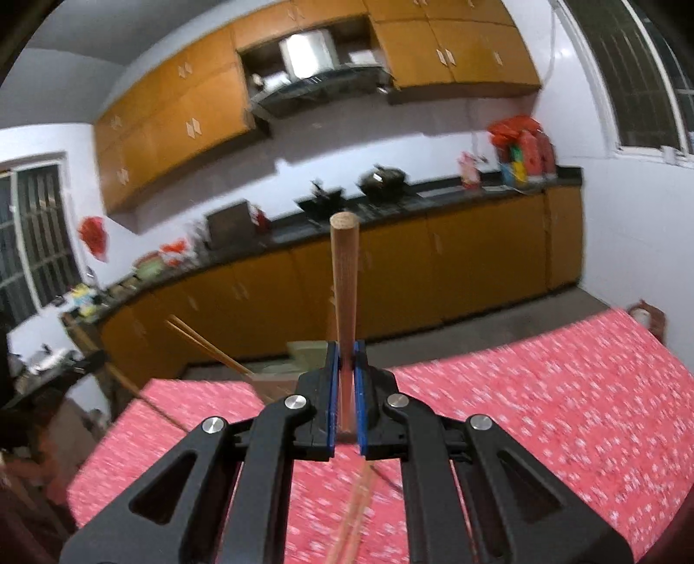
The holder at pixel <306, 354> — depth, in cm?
Approximately 34.1 cm.

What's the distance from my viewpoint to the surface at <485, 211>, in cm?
Approximately 126.1 cm.

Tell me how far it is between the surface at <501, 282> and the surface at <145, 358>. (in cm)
Approximately 228.3 cm.

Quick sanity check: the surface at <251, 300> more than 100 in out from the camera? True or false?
False.

